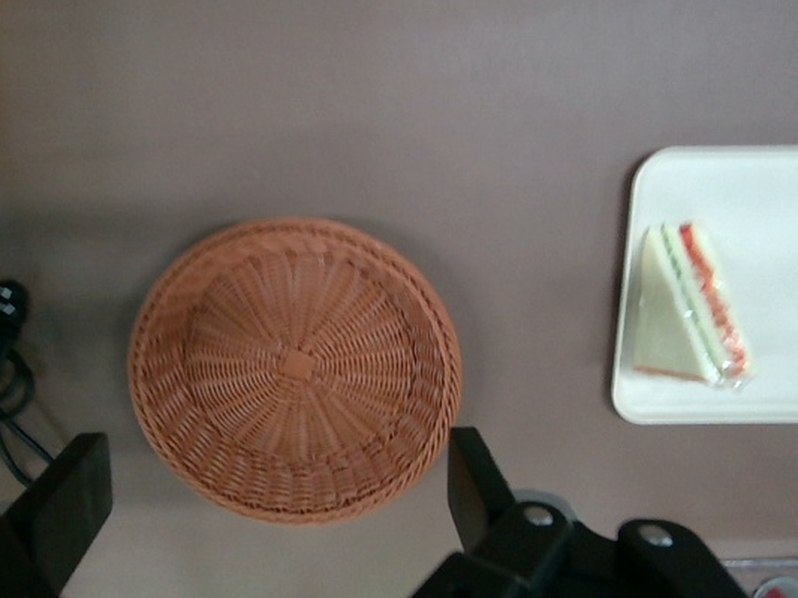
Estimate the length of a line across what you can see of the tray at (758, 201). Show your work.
Physical span ≈ 27.0 cm
Opposite edges: (720, 147), (720, 421)
Span in the image = 421 - 147 = 274 px
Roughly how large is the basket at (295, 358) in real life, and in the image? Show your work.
Physical span ≈ 29.0 cm
Opposite edges: (129, 370), (460, 370)
Span in the image = 460 - 129 = 331 px
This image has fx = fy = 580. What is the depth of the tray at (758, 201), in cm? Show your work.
Depth = focal length · physical span / span in the image = 580 · 27.0 / 274 = 57.2 cm
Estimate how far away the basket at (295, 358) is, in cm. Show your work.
Depth = focal length · physical span / span in the image = 580 · 29.0 / 331 = 50.8 cm
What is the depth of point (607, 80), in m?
0.502
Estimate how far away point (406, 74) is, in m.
0.502
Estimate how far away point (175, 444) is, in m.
0.536
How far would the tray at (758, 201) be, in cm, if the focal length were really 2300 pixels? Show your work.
Depth = focal length · physical span / span in the image = 2300 · 27.0 / 274 = 226.6 cm
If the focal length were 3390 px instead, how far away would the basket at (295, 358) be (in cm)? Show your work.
Depth = focal length · physical span / span in the image = 3390 · 29.0 / 331 = 297.0 cm
